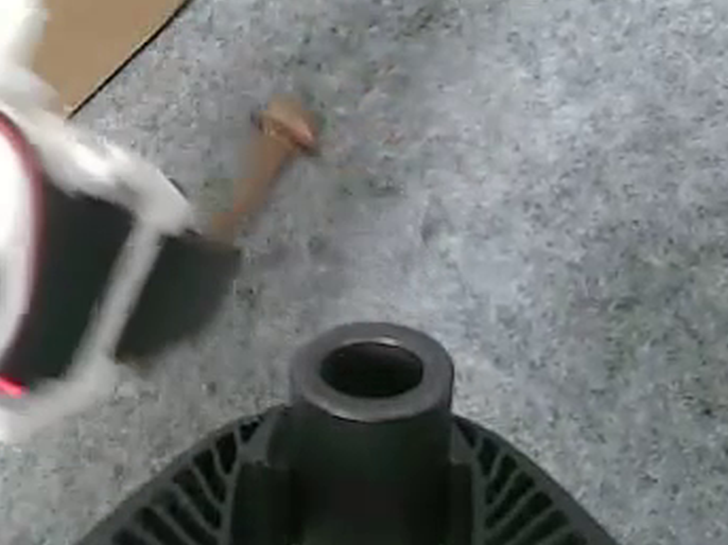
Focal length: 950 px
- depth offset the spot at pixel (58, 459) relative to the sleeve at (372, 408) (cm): 16
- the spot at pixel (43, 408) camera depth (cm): 15
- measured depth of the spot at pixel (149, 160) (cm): 30
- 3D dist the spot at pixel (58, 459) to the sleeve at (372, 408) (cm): 18
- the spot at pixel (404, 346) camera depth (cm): 12
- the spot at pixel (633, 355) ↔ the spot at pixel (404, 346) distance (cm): 11
